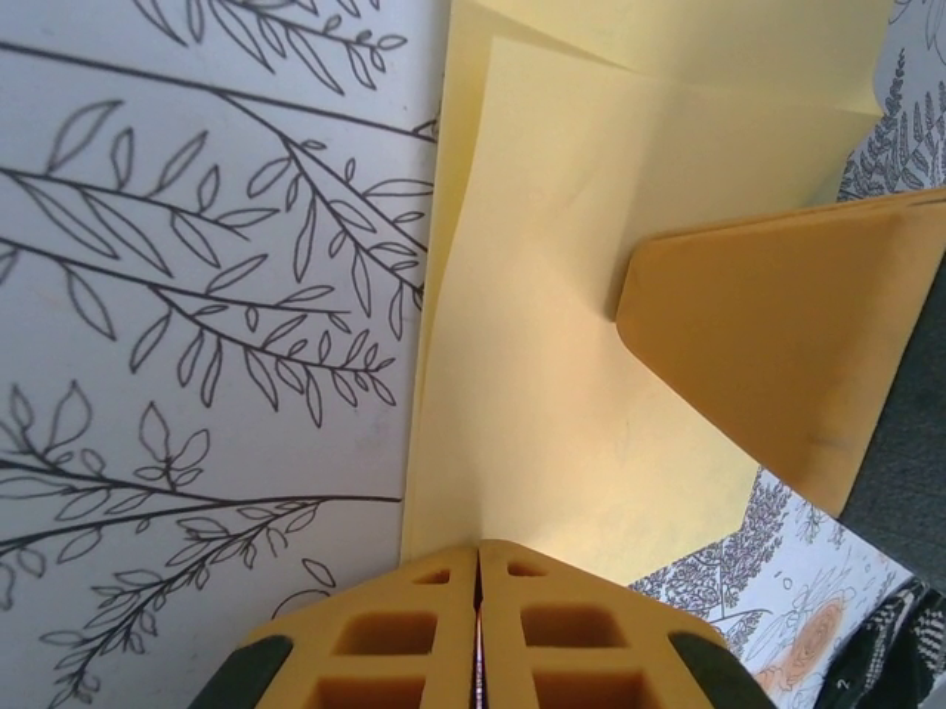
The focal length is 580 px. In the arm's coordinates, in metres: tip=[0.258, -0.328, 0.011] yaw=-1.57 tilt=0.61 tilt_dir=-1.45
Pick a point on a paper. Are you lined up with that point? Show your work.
Paper: at (835, 276)
Where the gripper would land if lowered vertically: (472, 565)
Gap right in the picture ≈ 0.026 m
Gap up in the picture ≈ 0.050 m
Picture right, in the arm's axes = (cos(yaw), sin(yaw)) = (cos(-1.57), sin(-1.57)) = (0.001, -1.000)
Picture up, in the arm's axes = (-sin(yaw), cos(yaw)) = (1.000, 0.001)
Move = gap right × picture right + gap up × picture up = 0.026 × (0.001, -1.000) + 0.050 × (1.000, 0.001) = (0.050, -0.026) m
Goal = tip + move = (0.258, -0.328) + (0.050, -0.026) = (0.308, -0.354) m
Length of the move = √(0.050² + (-0.026)²) = 0.056 m
Lined up (within 0.02 m)? 0.056 ≥ 0.02, so no
